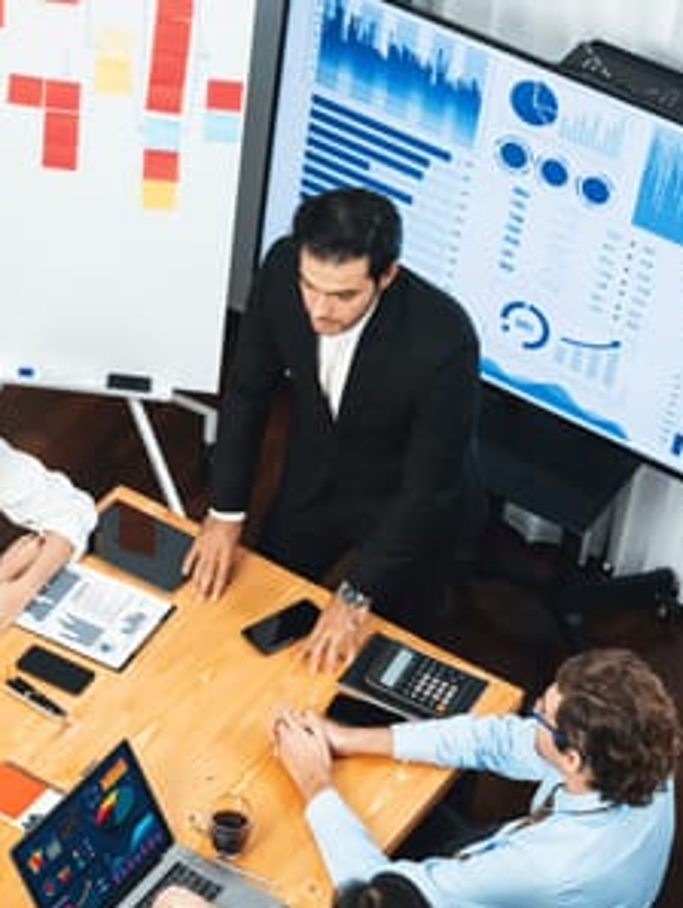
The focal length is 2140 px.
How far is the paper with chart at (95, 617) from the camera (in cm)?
446.9
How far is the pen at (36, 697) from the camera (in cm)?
427.0
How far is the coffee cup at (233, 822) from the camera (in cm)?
395.5
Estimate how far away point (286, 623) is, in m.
4.449
